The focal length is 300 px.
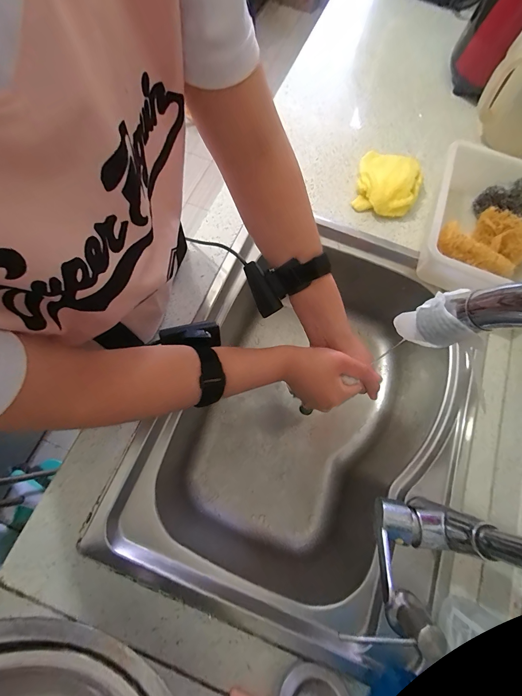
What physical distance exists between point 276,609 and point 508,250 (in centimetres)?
59.6

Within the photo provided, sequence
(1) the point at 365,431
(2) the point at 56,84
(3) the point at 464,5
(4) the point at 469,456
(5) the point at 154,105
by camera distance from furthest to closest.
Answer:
(3) the point at 464,5, (1) the point at 365,431, (4) the point at 469,456, (5) the point at 154,105, (2) the point at 56,84

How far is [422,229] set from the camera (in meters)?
0.524

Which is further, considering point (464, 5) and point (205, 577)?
point (464, 5)

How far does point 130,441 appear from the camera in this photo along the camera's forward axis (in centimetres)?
39.4

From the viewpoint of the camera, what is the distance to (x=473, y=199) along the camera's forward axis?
1.753 ft

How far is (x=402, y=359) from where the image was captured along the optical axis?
60.8 cm

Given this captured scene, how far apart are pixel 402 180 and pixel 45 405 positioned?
23.52 inches

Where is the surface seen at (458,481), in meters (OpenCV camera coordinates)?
(0.263, 0.178, 0.401)

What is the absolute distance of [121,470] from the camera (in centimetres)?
38.5

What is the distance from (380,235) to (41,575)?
665mm

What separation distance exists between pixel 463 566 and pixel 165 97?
1.920 ft

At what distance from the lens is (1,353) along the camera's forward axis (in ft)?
0.622

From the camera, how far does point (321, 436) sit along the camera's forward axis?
58.4cm

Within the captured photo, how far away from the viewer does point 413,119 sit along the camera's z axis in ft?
2.000

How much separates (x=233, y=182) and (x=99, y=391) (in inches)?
9.59

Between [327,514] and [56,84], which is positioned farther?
[327,514]

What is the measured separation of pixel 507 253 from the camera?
0.469m

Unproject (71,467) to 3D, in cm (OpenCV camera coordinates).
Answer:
(-24.2, 15.2, 38.5)

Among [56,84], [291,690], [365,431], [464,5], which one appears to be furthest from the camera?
[464,5]

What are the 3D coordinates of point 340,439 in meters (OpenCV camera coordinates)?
(0.153, 0.177, 0.583)

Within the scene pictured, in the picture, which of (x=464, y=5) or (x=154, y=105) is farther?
(x=464, y=5)

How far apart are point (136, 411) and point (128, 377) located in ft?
0.107
